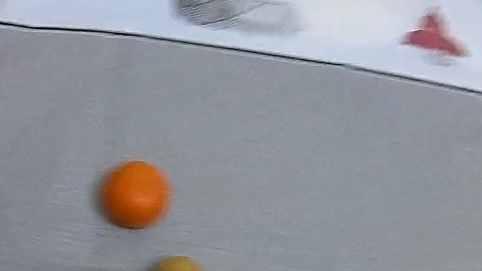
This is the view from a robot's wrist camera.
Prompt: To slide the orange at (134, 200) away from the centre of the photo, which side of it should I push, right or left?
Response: Right.

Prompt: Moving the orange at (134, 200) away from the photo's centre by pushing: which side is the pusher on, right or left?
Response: Right.

